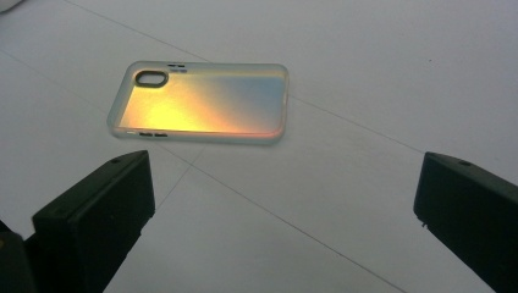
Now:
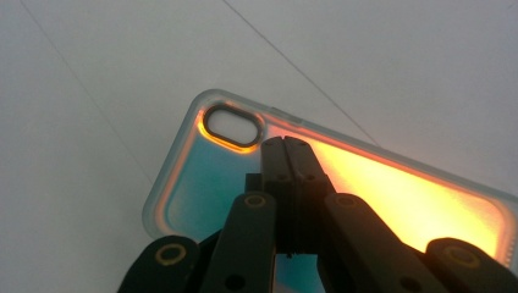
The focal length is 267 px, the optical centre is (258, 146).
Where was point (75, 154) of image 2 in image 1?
[59, 116]
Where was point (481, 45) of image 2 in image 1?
[260, 22]
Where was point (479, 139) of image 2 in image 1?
[266, 54]
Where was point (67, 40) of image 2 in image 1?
[47, 67]
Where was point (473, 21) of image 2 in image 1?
[255, 15]
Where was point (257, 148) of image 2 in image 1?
[164, 86]
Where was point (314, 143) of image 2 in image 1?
[193, 74]
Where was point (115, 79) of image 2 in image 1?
[80, 77]
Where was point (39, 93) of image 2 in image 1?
[31, 94]
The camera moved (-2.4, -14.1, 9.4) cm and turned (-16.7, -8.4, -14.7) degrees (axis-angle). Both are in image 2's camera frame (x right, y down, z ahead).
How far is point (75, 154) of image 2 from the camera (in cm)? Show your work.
Match in image 1: (59, 116)
Lens distortion: small
Without the rotation = (59, 116) rotated by (16.7, 8.4, 14.7) degrees = (121, -7)
Disparity in y = -7 - 154 = -161 px
Pixels from centre = -7 - 146 = -153 px
Depth = (focal length · move down - pixels from centre · move ahead) / disparity = (267 · (-14.1) - (-153) · 9.4) / (-161) = (-3764.7 - (-1438.2)) / (-161) = -2326.5 / (-161) = 14.5 cm
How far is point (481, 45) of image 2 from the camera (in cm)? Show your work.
Match in image 1: (260, 22)
Lens distortion: small
Without the rotation = (260, 22) rotated by (16.7, 8.4, 14.7) degrees = (355, -83)
Disparity in y = -83 - 45 = -128 px
Pixels from centre = -83 - 146 = -229 px
Depth = (focal length · move down - pixels from centre · move ahead) / disparity = (267 · (-14.1) - (-229) · 9.4) / (-128) = (-3764.7 - (-2152.6)) / (-128) = -1612.1 / (-128) = 12.6 cm
